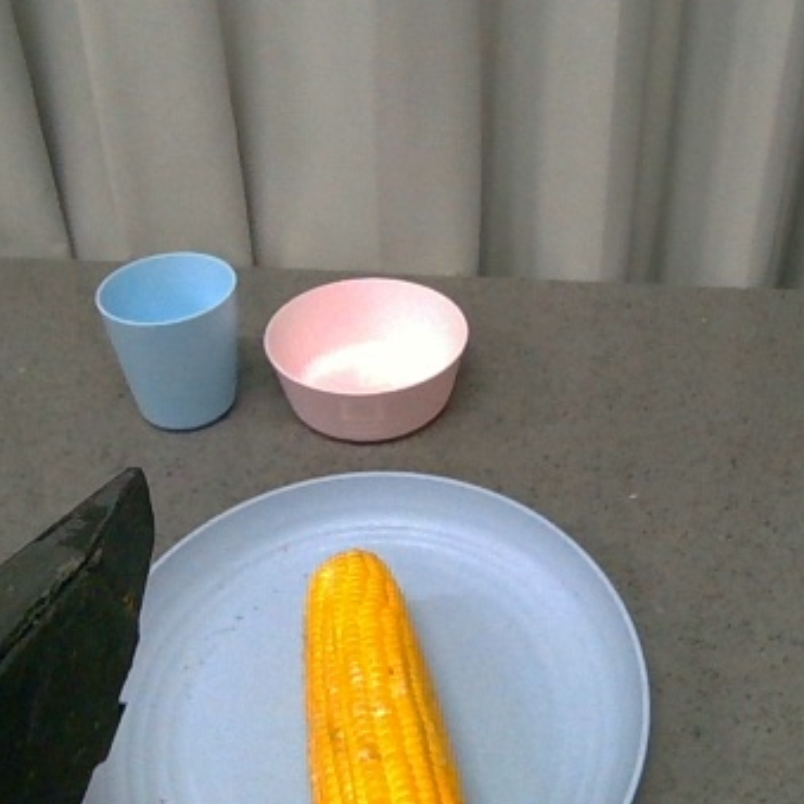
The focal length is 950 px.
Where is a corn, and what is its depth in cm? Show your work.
Location: (378, 743)
Opposite edges: (309, 704), (432, 690)
Apparent size = √((432 - 309)² + (704 - 690)²) = 124 px
True size ≈ 4.6 cm
Distance from the camera = focal length · true size / apparent size = 950 · 4.6 / 124 = 35.2 cm
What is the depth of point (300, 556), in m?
0.453
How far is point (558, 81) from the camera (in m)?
0.639
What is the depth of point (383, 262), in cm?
70.9
